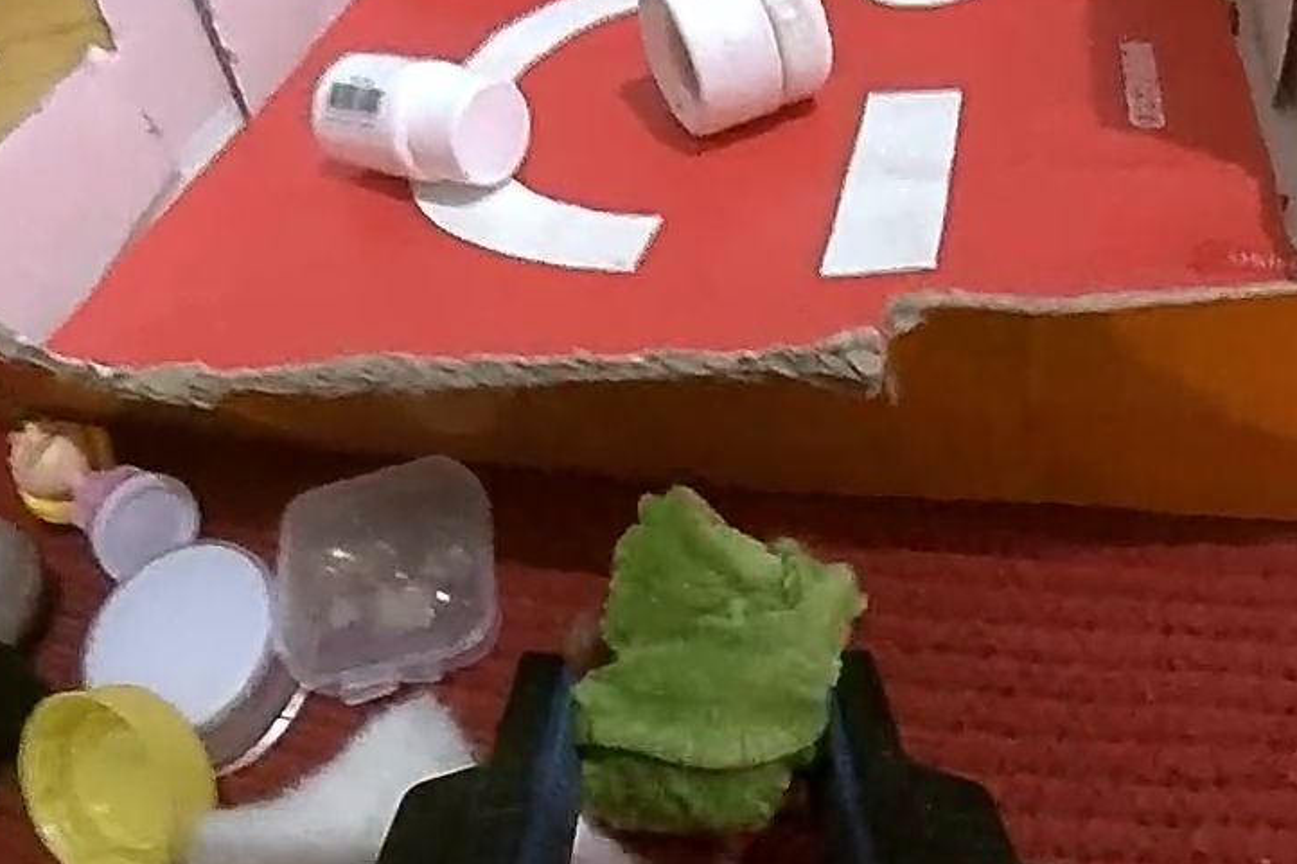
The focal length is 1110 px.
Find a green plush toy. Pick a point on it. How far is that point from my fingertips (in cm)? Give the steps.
Where the fingertips would meet: pixel (697, 710), depth: about 12.9 cm
Green plush toy: pixel (715, 679), depth: about 10.7 cm
Ahead = object depth - fingertip depth = 10.7 - 12.9 = -2.2 cm
Right of the fingertips: about 0.2 cm
Down from the fingertips: about -0.9 cm
Straight-line distance = sqrt(ahead^2 + right^2 + down^2) = sqrt((-2.2)^2 + 0.2^2 + (-0.9)^2) = 2.4 cm
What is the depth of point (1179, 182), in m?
0.192
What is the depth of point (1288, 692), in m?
0.130
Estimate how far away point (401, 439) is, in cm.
16.7
